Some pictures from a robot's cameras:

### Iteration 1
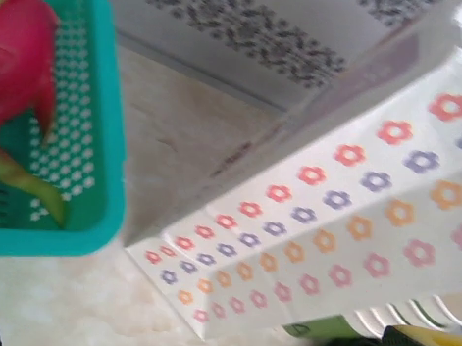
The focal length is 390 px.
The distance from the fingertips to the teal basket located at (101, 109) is 19.4 cm.

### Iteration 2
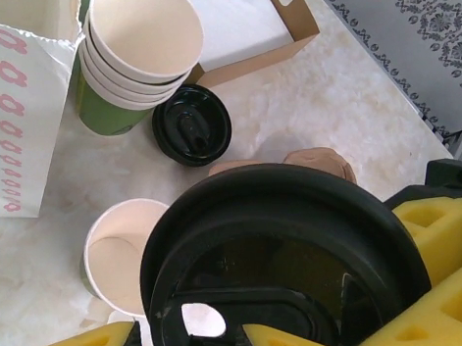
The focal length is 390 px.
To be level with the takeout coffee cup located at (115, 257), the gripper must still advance 25.4 cm.
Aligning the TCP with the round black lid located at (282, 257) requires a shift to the right.

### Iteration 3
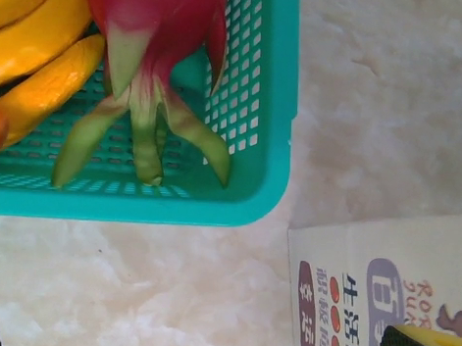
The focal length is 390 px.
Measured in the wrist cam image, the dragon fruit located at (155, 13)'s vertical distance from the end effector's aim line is 7.2 cm up.

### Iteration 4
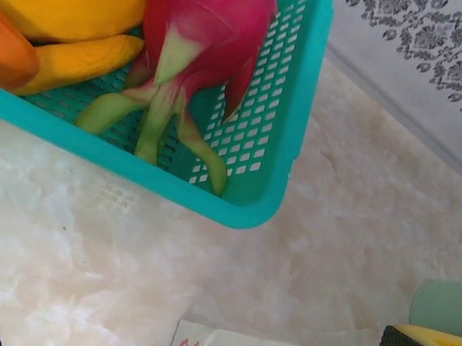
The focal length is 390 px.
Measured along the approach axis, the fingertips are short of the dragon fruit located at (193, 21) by 21.0 cm.
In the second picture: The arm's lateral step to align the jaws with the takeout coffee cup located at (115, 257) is 7.4 cm left.
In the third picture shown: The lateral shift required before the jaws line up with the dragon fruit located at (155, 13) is 2.0 cm left.
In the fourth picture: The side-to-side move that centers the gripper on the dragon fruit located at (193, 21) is 0.2 cm right.
